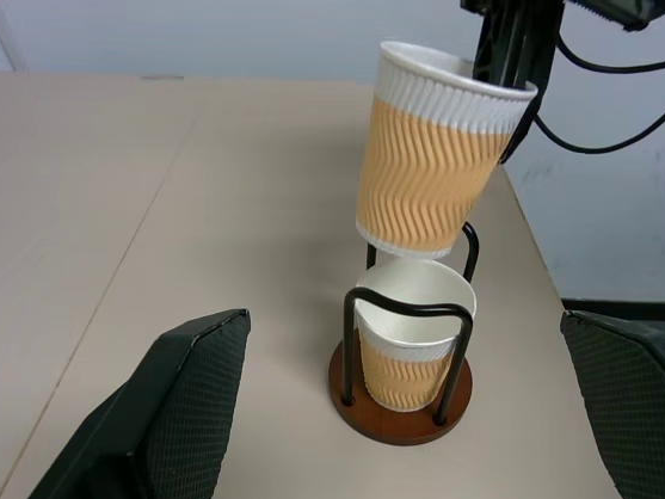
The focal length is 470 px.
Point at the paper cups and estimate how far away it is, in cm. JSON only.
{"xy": [433, 155], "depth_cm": 21.2}
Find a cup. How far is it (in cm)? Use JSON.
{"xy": [408, 345], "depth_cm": 25.6}
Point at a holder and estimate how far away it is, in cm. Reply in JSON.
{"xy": [392, 429], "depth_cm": 31.4}
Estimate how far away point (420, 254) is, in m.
0.25
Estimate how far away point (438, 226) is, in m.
0.24
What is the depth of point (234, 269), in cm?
42.3
